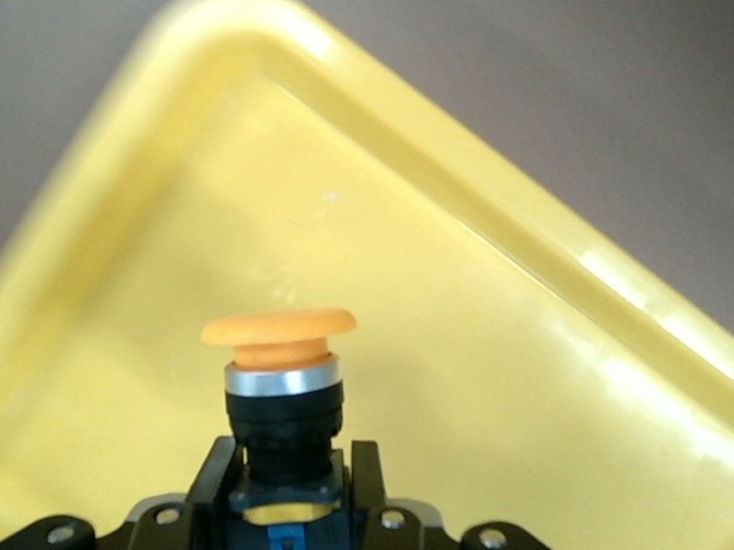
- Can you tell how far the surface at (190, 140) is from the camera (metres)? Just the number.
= 0.211
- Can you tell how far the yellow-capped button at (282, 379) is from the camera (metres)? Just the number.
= 0.135
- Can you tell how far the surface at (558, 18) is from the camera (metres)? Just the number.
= 0.211
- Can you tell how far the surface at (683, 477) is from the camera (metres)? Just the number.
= 0.245
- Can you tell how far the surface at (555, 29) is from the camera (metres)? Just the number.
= 0.212
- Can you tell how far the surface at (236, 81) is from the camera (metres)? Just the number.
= 0.207
